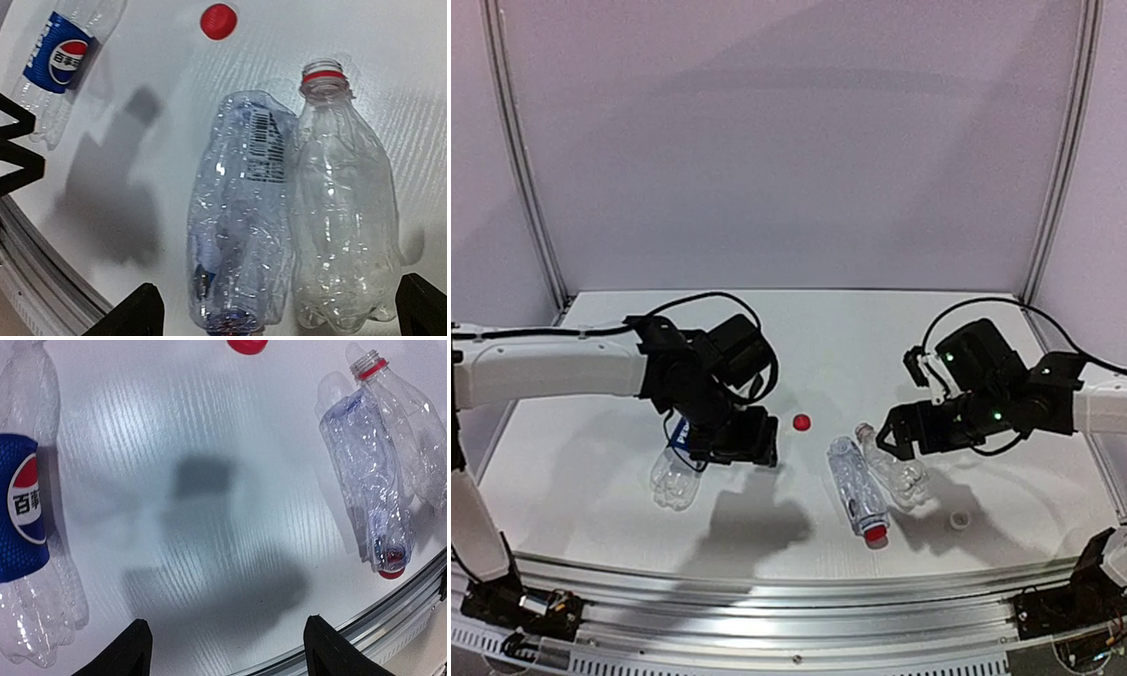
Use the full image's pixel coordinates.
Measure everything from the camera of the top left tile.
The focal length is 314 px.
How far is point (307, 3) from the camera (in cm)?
23.5
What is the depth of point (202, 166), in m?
0.218
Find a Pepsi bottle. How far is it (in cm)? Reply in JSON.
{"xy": [66, 55], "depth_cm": 28.7}
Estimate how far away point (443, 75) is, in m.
0.192
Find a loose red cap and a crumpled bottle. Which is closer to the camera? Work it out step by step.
Loose red cap: at (218, 21), depth: about 26.2 cm
Crumpled bottle: at (244, 210), depth: about 19.6 cm
Compare the depths: 19.6 < 26.2
Closer to the camera: crumpled bottle
